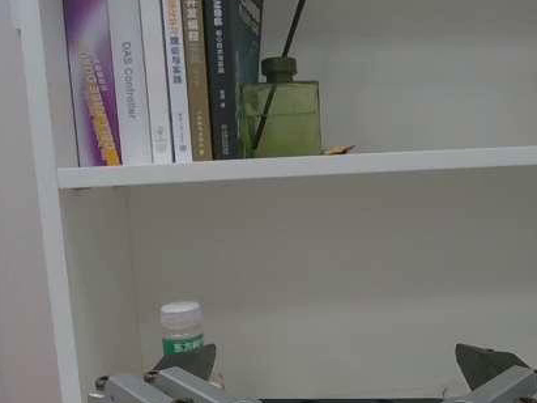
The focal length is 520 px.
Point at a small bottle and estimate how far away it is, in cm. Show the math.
Position in the image: (182, 319)
Opposite edges: (165, 329), (202, 326)
Size in the image = √((202 - 165)² + (329 - 326)²) = 37 px
Physical size ≈ 3.8 cm
Distance from the camera = focal length · physical size / size in the image = 520 · 3.8 / 37 = 53.4 cm
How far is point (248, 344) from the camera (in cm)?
75.0
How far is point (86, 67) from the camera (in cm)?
51.2
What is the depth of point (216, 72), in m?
0.52
